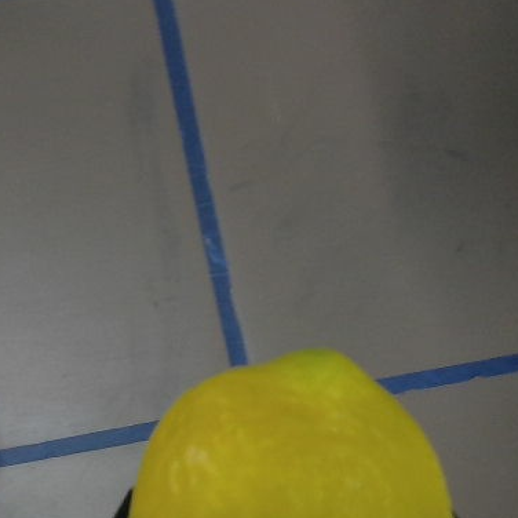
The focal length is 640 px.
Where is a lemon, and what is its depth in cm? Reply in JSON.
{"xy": [291, 495], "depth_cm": 13.7}
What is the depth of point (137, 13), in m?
0.321
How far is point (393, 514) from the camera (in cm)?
13.6
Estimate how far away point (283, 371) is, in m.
0.161
